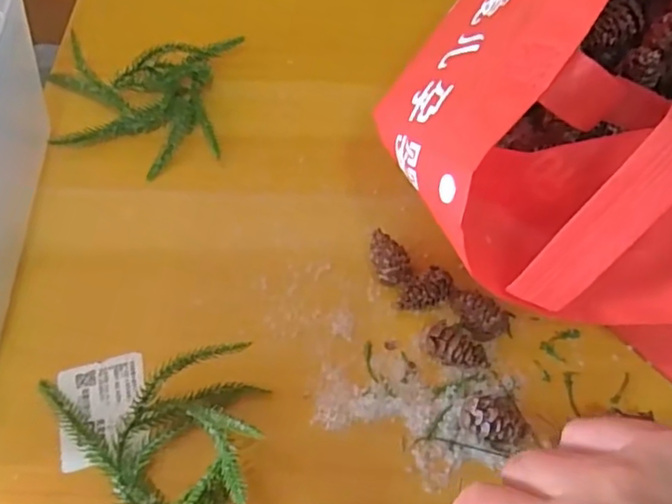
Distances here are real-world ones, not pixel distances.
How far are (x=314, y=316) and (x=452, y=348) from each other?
3.42 inches

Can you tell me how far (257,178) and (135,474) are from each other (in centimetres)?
19.5

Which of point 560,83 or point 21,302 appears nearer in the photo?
point 560,83

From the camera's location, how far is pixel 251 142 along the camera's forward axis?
1.443 feet

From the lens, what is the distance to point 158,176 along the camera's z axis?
432 mm

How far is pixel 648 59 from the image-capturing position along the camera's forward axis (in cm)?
31.9

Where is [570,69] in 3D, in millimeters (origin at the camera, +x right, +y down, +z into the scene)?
(88, -69, 227)

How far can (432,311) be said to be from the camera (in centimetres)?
37.0

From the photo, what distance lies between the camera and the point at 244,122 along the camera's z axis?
17.65 inches

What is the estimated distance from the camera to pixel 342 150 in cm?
43.2

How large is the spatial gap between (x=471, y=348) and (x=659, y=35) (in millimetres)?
199

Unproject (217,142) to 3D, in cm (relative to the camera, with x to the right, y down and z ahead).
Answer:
(-8.1, -7.6, 43.9)

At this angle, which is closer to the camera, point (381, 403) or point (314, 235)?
point (381, 403)

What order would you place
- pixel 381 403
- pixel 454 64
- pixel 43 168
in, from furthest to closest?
pixel 43 168, pixel 381 403, pixel 454 64

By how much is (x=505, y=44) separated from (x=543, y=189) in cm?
6.3

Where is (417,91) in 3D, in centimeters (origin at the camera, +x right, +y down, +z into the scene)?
(3.8, -7.4, 28.8)

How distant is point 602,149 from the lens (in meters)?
0.244

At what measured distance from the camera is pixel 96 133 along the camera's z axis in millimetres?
449

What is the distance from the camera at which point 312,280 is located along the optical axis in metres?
0.387

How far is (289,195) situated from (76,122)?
0.573ft

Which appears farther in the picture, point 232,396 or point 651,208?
point 232,396

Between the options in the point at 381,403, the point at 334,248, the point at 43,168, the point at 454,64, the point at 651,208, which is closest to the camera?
the point at 651,208

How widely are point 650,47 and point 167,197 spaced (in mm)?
309
